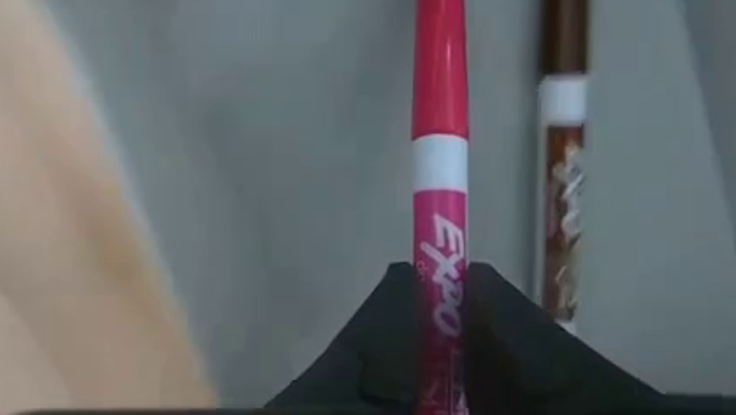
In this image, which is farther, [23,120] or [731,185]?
[731,185]

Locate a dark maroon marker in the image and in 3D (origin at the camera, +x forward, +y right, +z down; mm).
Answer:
(561, 138), at (139, 48, -17)

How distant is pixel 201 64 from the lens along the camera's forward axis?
0.132m

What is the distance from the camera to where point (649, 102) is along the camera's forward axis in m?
0.149

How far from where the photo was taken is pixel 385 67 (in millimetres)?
140

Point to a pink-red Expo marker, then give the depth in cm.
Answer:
(438, 208), 10.1 cm

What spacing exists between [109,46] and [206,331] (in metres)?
0.071

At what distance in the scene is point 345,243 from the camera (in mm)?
144

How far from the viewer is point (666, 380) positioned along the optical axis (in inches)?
6.26

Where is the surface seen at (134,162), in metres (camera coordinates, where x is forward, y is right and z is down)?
(0.135, -0.055, -0.011)

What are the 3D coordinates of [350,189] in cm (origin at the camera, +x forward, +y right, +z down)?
(14.2, -0.4, -0.5)

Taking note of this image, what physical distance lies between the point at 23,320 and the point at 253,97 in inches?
2.96

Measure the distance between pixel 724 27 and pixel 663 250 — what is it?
6.0cm

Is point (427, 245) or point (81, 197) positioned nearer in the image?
point (427, 245)

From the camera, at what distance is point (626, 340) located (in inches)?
6.18

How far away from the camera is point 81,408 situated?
0.140 m

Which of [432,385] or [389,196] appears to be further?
[389,196]

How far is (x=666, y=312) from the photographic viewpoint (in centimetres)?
15.7

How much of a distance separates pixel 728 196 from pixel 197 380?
147 mm
